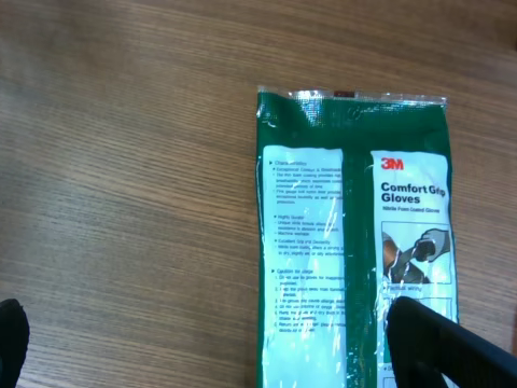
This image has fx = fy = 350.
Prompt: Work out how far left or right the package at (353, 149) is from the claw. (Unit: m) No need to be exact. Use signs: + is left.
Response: -0.10

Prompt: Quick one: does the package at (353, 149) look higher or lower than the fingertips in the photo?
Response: higher

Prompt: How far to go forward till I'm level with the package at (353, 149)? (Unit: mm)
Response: 154

